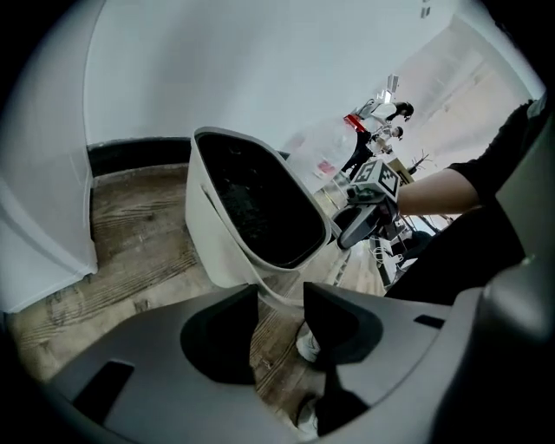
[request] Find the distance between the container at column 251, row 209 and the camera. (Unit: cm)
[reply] 25.0 cm.
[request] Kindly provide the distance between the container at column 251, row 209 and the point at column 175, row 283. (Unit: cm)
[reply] 22.7 cm.
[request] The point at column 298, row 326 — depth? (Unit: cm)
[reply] 32.1 cm.
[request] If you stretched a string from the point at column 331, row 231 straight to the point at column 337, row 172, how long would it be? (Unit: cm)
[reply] 58.3 cm.
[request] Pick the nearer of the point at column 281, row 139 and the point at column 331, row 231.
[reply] The point at column 331, row 231.
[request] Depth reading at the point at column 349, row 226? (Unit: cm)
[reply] 21.4 cm.
